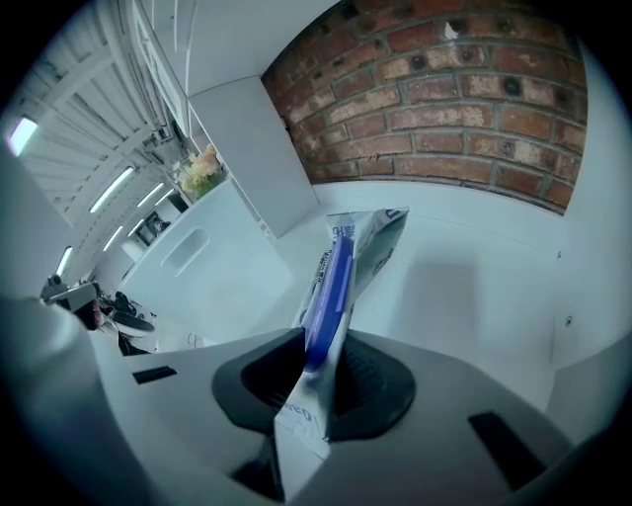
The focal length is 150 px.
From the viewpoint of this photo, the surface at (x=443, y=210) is 26.2 cm away.
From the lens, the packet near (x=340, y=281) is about 9.6 cm away.
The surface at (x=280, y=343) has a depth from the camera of 7.8 cm.
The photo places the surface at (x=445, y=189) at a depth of 23.1 cm.
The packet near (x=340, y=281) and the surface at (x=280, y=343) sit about 5.3 cm from each other.
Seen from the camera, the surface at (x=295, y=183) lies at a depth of 48.9 cm.
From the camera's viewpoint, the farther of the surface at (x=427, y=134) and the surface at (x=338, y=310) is the surface at (x=427, y=134).
